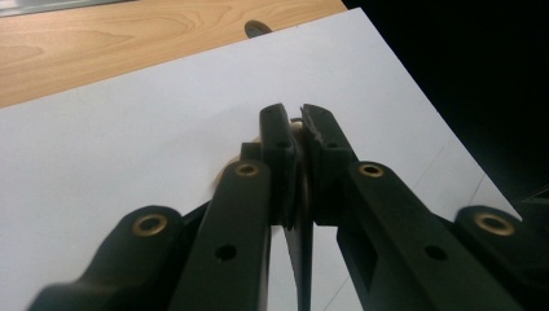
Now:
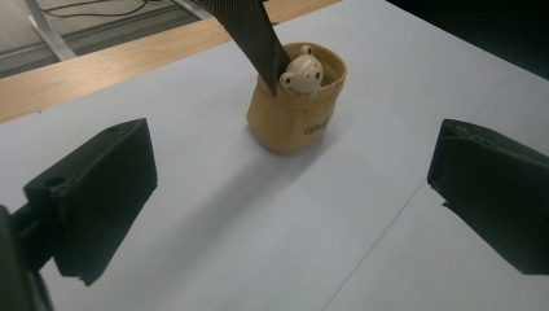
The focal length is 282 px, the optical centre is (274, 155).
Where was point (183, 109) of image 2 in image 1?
[143, 149]
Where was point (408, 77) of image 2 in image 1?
[373, 134]
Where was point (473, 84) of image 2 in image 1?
[421, 151]
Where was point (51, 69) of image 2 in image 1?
out of view
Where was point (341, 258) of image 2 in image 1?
out of view
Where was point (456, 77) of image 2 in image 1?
[410, 140]
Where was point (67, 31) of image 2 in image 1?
out of view
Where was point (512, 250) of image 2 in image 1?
on the gripper
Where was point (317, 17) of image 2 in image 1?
[306, 33]
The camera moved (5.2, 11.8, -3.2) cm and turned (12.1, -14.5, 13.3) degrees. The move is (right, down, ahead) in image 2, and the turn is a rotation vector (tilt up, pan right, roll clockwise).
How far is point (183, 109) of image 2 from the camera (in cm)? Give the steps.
Match in image 1: (143, 149)
Lens distortion: small
With the camera's turn undone = (143, 149) rotated by (-12.1, 14.5, -13.3) degrees = (228, 228)
Parallax in y = 228 - 109 = 119 px
Pixels from centre = 228 - 155 = 73 px
Depth = (focal length × move down - pixels from centre × move ahead) / parallax = (282 × 11.8 - 73 × (-3.2)) / 119 = (3327.6 - (-233.6)) / 119 = 3561.2 / 119 = 29.9 cm
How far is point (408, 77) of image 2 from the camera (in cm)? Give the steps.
Match in image 1: (373, 134)
Lens distortion: small
With the camera's turn undone = (373, 134) rotated by (-12.1, 14.5, -13.3) degrees = (461, 160)
Parallax in y = 160 - 77 = 83 px
Pixels from centre = 160 - 155 = 5 px
Depth = (focal length × move down - pixels from centre × move ahead) / parallax = (282 × 11.8 - 5 × (-3.2)) / 83 = (3327.6 - (-16)) / 83 = 3343.6 / 83 = 40.3 cm
